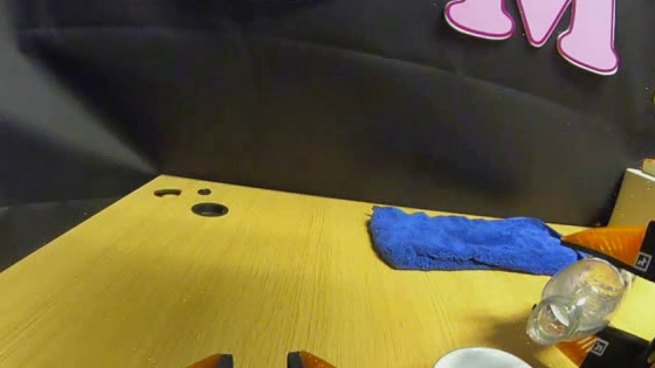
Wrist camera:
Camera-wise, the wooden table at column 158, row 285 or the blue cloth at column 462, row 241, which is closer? The wooden table is in front.
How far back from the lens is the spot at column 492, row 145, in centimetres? I'd estimate 57.4cm.
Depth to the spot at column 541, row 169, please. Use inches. The spot at column 541, row 169 sits about 23.2in away.
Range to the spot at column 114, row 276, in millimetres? Around 312mm.
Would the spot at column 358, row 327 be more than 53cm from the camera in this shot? No
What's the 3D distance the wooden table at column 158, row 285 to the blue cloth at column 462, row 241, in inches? Best guess: 14.9in.
